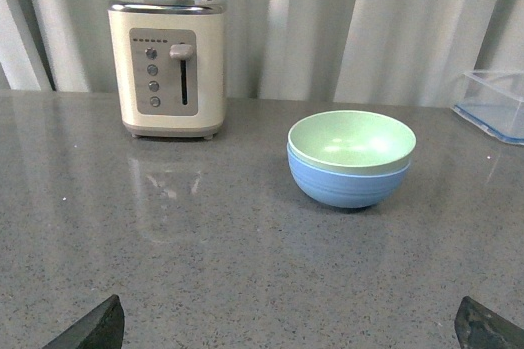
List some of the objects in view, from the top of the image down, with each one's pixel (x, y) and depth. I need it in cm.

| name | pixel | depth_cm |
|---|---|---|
| green bowl | [341, 141] | 49.1 |
| blue bowl | [340, 190] | 40.4 |

